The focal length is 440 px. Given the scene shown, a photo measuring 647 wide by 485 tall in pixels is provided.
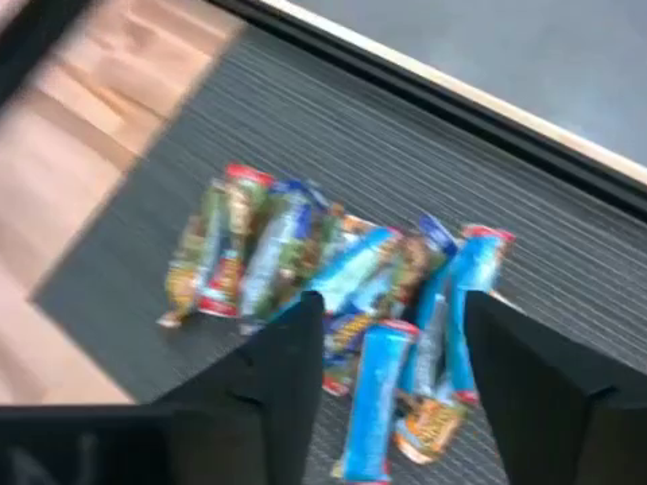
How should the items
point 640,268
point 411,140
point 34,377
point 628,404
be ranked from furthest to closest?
1. point 34,377
2. point 411,140
3. point 640,268
4. point 628,404

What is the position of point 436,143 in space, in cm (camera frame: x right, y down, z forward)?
(9.8, -8.6, 37.6)

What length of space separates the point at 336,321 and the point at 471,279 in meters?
0.100

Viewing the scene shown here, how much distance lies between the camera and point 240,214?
0.383m

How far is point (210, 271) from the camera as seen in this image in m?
0.380

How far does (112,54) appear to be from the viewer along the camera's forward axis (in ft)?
1.676

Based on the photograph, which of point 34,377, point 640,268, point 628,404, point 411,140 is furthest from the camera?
point 34,377

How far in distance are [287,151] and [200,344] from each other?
7.44 inches

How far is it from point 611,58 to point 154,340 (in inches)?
54.14

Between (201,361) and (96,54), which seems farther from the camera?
(96,54)

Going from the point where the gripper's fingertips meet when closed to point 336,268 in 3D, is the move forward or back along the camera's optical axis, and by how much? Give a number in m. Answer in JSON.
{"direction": "forward", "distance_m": 0.224}

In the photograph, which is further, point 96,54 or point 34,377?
point 96,54

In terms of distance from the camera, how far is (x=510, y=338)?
77 millimetres

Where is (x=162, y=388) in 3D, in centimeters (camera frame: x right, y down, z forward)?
(-13.7, 12.5, 38.9)

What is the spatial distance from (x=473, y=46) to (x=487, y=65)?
0.082m

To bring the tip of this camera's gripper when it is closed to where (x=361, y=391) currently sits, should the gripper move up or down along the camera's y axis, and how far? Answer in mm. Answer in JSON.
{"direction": "down", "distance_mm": 87}

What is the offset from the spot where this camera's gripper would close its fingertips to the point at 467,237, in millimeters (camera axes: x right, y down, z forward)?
(89, -22, 216)

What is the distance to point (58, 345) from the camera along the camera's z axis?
0.429m

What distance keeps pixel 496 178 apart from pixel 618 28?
1.232 meters

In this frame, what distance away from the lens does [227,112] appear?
0.445 m

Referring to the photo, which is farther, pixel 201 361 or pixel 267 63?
pixel 267 63

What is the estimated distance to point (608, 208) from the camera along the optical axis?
323 mm

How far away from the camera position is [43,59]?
53.8 cm

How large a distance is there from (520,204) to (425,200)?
7.7 cm

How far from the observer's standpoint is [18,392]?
42.8 cm

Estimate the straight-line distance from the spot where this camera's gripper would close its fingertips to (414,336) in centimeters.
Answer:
21.5

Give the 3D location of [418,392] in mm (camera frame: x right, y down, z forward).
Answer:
(68, 107, 307)
